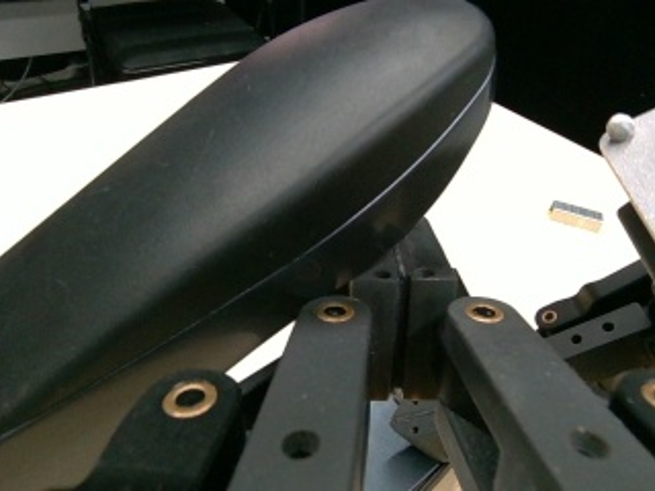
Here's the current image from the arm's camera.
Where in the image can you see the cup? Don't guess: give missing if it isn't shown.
missing

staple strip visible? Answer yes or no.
yes

